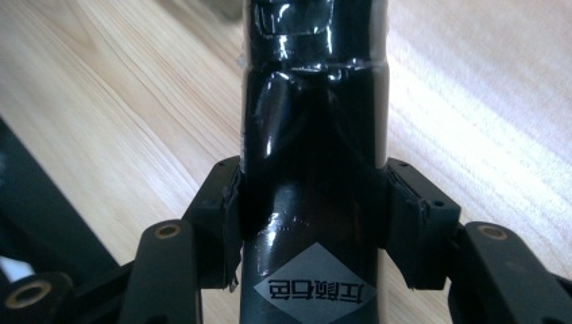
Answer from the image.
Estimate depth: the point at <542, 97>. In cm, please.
around 13.8 cm
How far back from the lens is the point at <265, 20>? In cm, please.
around 7.4 cm
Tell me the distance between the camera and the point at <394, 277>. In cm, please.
around 15.9 cm
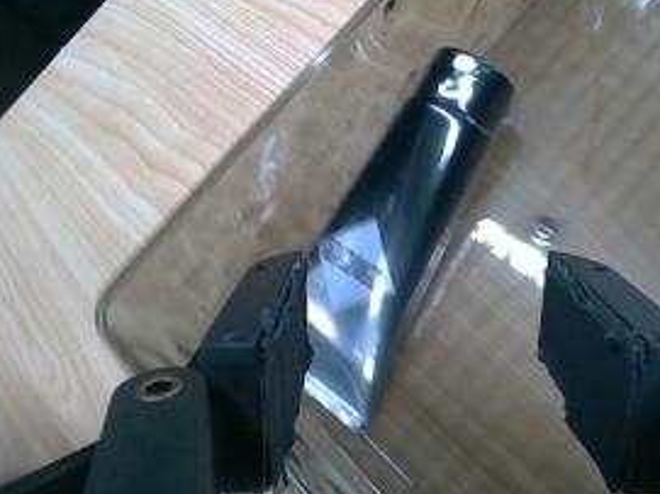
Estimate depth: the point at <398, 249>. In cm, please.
around 20.0 cm
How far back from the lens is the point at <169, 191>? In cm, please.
around 28.5 cm
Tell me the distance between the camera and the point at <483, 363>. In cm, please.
around 19.8 cm
